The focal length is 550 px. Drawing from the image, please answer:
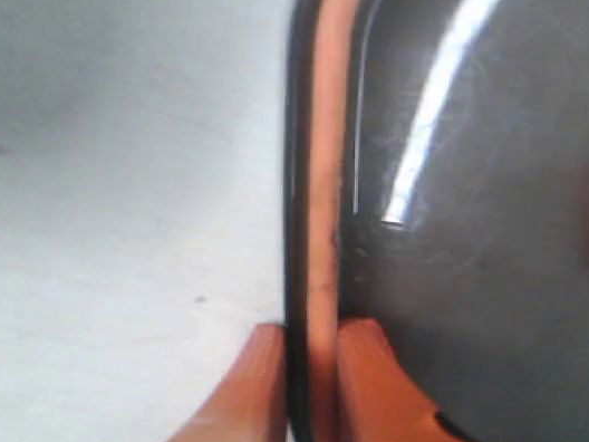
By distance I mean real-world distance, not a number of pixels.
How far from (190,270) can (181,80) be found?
0.129 feet

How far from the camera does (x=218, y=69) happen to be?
4.36 inches

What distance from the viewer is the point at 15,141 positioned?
4.30 inches

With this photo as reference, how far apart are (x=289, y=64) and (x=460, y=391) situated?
8.2cm

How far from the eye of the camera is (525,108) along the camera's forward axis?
0.11 meters

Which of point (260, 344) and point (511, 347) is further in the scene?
point (511, 347)

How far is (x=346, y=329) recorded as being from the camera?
0.363 ft

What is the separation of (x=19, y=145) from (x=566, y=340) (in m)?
0.12

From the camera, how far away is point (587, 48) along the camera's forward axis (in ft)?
0.37

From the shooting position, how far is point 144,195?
114mm

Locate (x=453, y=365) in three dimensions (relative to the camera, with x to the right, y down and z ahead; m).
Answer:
(0.036, 0.033, 0.125)

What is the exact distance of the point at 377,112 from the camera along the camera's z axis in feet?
0.37

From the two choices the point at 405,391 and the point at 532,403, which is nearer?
the point at 405,391

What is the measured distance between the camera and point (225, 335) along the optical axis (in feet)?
0.40

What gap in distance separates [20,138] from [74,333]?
0.135 feet

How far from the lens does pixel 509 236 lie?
11.9 centimetres

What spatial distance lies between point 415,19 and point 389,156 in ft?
0.09

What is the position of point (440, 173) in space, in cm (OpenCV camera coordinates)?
(3.1, -1.0, 11.6)

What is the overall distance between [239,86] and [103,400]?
0.07 meters

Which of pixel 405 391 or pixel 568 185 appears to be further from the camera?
pixel 568 185

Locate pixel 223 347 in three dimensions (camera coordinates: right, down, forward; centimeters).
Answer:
(-1.6, 2.8, 12.3)
